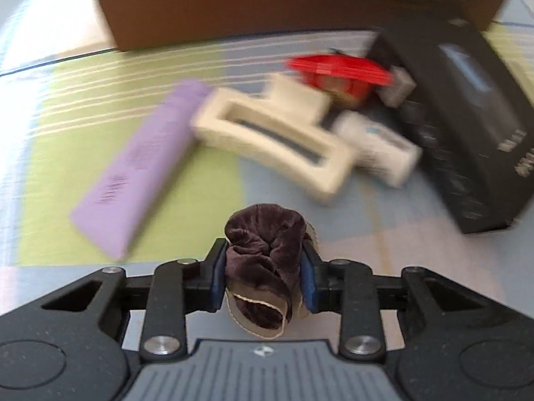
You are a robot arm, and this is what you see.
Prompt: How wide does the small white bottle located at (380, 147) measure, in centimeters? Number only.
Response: 2.7

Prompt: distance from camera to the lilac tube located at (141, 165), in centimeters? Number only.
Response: 18.1

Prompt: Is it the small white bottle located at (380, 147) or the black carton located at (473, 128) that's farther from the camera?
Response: small white bottle

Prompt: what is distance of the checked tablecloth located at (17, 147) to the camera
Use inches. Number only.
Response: 8.2

